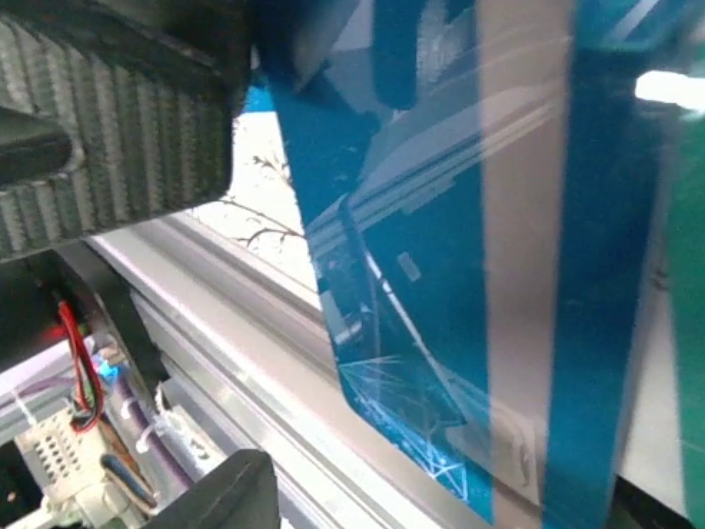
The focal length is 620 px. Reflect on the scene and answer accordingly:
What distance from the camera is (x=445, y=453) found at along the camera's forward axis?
93 millimetres

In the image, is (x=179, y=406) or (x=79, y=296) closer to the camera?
(x=179, y=406)

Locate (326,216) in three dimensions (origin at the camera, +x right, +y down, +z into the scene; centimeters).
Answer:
(-0.3, -0.7, 8.6)

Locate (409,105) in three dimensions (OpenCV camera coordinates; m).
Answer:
(0.006, -0.016, 0.061)

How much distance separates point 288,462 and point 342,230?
107mm

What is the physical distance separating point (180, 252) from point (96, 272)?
81 millimetres

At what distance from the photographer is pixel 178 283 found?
174 mm

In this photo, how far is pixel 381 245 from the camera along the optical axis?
7.8cm

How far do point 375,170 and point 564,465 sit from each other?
4.1 cm

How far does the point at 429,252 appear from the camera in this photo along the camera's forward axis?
7.0cm

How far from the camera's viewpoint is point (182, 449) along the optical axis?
0.287 meters

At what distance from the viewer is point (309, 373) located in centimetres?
12.8

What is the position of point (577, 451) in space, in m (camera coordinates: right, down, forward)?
(0.025, 0.021, 0.066)

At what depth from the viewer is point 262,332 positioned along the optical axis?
0.462ft

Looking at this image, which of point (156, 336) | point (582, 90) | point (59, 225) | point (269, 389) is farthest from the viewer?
point (156, 336)

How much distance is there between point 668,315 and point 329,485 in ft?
0.399

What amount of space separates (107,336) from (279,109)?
8.84 inches

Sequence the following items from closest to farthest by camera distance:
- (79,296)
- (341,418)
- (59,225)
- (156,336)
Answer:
(59,225)
(341,418)
(156,336)
(79,296)

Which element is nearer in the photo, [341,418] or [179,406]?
[341,418]

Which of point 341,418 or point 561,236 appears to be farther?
point 341,418

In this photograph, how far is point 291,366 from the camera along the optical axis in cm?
13.4

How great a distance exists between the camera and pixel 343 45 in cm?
6.5

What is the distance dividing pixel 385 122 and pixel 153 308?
170 millimetres
